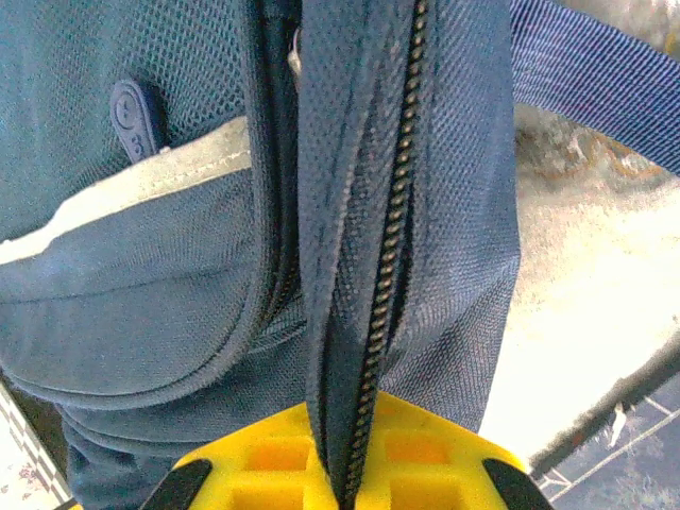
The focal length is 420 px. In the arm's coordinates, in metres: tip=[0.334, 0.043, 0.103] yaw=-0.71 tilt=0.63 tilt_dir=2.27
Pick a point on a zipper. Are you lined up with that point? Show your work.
Zipper: pixel (384, 307)
Going straight down, the gripper lands at: (379, 379)
Error right in the picture: about 0.017 m
Error up in the picture: about 0.037 m
Picture right, in the arm's axes = (cos(yaw), sin(yaw)) = (cos(-0.71), sin(-0.71)) = (0.758, -0.652)
Picture up, in the arm's axes = (-sin(yaw), cos(yaw)) = (0.652, 0.758)
Move = error right * picture right + error up * picture up = 0.017 * (0.758, -0.652) + 0.037 * (0.652, 0.758) = (0.037, 0.017) m
New position = tip + move = (0.334, 0.043) + (0.037, 0.017) = (0.371, 0.060) m
Length of the move = sqrt(0.037^2 + 0.017^2) = 0.041 m
Lined up (within 0.02 m)? 0.041 >= 0.02, so no
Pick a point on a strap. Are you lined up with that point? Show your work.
Strap: pixel (579, 69)
Going straight down, the gripper lands at: (379, 379)
Error right in the picture: about 0.027 m
Error up in the picture: about 0.072 m
Picture right, in the arm's axes = (cos(yaw), sin(yaw)) = (cos(-0.71), sin(-0.71)) = (0.758, -0.652)
Picture up, in the arm's axes = (-sin(yaw), cos(yaw)) = (0.652, 0.758)
Move = error right * picture right + error up * picture up = 0.027 * (0.758, -0.652) + 0.072 * (0.652, 0.758) = (0.067, 0.037) m
New position = tip + move = (0.334, 0.043) + (0.067, 0.037) = (0.401, 0.080) m
Length of the move = sqrt(0.067^2 + 0.037^2) = 0.077 m
Lined up (within 0.02 m)? 0.077 >= 0.02, so no
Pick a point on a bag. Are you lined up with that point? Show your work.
Bag: pixel (317, 243)
Going straight down, the gripper lands at: (379, 379)
Error right in the picture: about 0.007 m, ignoring height (the point only appears left of the landing spot because of the viewpoint)
Error up in the picture: about 0.046 m
Picture right, in the arm's axes = (cos(yaw), sin(yaw)) = (cos(-0.71), sin(-0.71)) = (0.758, -0.652)
Picture up, in the arm's axes = (-sin(yaw), cos(yaw)) = (0.652, 0.758)
Move = error right * picture right + error up * picture up = 0.007 * (0.758, -0.652) + 0.046 * (0.652, 0.758) = (0.035, 0.030) m
New position = tip + move = (0.334, 0.043) + (0.035, 0.030) = (0.369, 0.073) m
Length of the move = sqrt(0.035^2 + 0.030^2) = 0.046 m
Lined up (within 0.02 m)? 0.046 >= 0.02, so no
